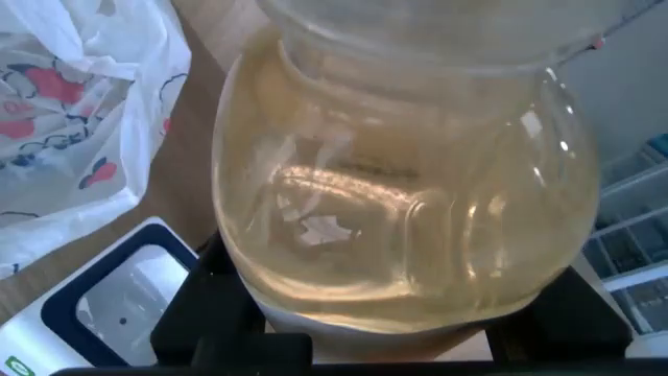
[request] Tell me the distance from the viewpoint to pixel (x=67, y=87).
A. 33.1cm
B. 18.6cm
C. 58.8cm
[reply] A
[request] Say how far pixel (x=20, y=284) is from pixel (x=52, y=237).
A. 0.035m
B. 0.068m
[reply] B
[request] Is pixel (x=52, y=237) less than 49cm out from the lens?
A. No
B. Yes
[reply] B
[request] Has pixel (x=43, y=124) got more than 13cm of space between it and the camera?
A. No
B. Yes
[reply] B
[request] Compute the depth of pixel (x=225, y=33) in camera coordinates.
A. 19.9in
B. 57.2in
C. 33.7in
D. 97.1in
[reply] A
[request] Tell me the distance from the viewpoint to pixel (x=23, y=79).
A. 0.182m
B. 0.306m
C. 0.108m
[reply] B
